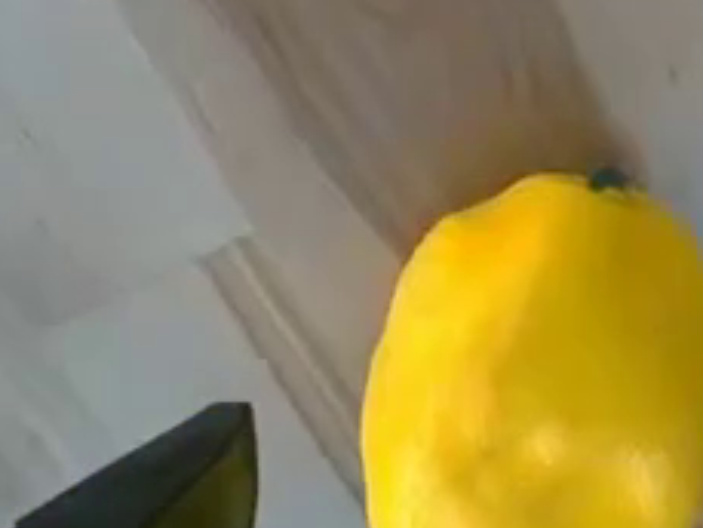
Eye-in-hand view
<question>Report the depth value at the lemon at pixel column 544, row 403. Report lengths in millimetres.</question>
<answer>121</answer>
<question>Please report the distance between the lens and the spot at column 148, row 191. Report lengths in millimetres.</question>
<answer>159</answer>
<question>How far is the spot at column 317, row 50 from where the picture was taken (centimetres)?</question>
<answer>15</answer>
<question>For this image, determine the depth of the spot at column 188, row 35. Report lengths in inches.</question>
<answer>6</answer>
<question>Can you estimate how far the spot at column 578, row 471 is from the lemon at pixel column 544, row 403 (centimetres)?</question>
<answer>1</answer>
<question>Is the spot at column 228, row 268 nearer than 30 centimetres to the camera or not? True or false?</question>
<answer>true</answer>
